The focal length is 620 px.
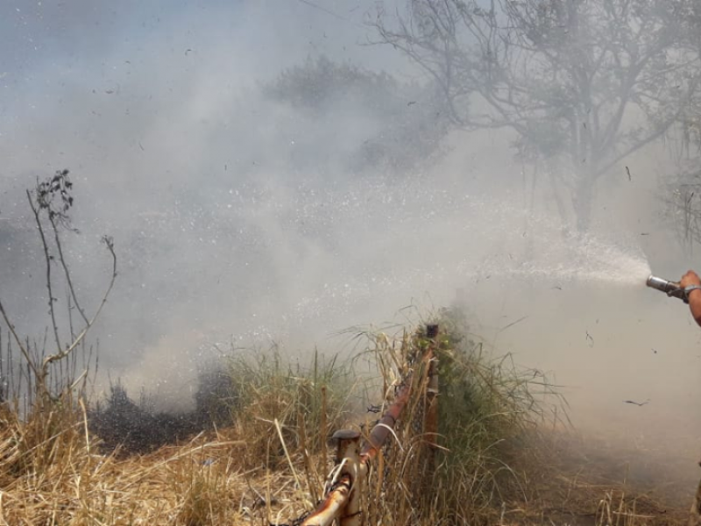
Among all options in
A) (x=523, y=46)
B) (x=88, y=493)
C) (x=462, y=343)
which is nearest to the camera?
(x=88, y=493)

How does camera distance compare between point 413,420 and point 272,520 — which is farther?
point 272,520

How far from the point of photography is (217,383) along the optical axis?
5605 millimetres

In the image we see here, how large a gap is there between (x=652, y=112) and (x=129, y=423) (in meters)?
9.63

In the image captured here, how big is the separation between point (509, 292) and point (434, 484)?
4.69 m

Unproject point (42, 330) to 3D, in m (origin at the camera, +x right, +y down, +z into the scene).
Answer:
(-3.64, 0.79, 7.33)

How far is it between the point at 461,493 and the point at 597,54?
30.5 ft

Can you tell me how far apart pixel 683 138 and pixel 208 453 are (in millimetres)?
9098

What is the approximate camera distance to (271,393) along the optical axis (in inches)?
160

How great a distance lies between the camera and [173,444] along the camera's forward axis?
15.7ft

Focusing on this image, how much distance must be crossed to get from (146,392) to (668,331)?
656 centimetres

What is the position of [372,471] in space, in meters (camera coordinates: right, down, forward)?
(0.07, 0.68, 2.03)

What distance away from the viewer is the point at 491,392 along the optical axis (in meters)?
3.55

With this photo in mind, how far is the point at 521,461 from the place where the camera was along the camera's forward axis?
146 inches

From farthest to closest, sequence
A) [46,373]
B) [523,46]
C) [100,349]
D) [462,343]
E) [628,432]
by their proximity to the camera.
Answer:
[523,46]
[100,349]
[628,432]
[462,343]
[46,373]

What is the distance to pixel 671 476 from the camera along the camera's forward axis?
165 inches

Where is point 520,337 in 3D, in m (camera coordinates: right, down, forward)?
(2.01, 0.88, 7.30)

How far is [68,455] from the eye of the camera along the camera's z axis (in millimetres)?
3191

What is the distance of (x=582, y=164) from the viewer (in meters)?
11.3

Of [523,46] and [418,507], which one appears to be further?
[523,46]

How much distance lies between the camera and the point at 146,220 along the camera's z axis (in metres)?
8.02

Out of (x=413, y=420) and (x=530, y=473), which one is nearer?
(x=413, y=420)

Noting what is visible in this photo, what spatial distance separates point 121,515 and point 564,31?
10.3m
